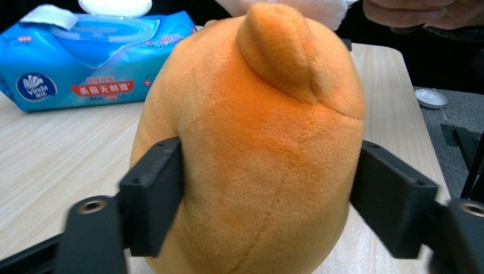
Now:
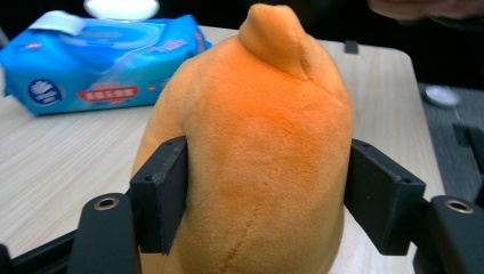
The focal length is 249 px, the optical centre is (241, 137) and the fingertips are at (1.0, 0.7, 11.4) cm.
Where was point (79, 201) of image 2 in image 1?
[73, 195]
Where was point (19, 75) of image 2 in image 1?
[9, 70]
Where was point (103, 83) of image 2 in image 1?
[97, 77]
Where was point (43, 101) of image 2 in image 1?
[35, 96]
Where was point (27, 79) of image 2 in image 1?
[18, 73]
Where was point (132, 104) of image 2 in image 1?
[128, 99]
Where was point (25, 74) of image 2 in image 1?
[15, 68]
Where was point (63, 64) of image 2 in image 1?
[55, 58]
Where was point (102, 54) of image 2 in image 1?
[96, 47]
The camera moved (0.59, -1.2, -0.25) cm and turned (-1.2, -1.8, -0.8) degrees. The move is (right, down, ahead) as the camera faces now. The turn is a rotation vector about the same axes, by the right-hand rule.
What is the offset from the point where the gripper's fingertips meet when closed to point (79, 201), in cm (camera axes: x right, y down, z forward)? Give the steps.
In image 1: (73, 195)
Lens distortion: small
Corrected for the turn = (73, 195) rotated by (1.2, 1.8, 0.8) degrees = (84, 186)
Disparity in y = 186 - 201 = -15 px
Pixels from centre = 186 - 137 = 49 px
Depth = (focal length * move down - pixels from centre * move ahead) / disparity = (249 * (-1.2) - 49 * (-0.25)) / (-15) = (-298.8 - (-12.25)) / (-15) = -286.55 / (-15) = 19.1 cm
Right of the camera: about -12.6 cm
Down from the camera: about 5.0 cm
Offset = (right, down, depth) - fingertips = (-12.6, 5.0, 19.1) - (1.0, 0.7, 11.4) = (-13.6, 4.3, 7.7) cm
Would closing now pinch that exact spot? no
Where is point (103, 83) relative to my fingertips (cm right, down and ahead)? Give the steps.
In image 1: (97, 77)
Lens distortion: small, but there's too little parallax to triangulate reliably
Depth by eye: about 25.0 cm
Right of the camera: about -14.1 cm
Down from the camera: about -5.4 cm
Offset = (right, down, depth) - fingertips = (-14.1, -5.4, 25.0) - (1.0, 0.7, 11.4) = (-15.1, -6.1, 13.6) cm
Would closing now pinch that exact spot? no
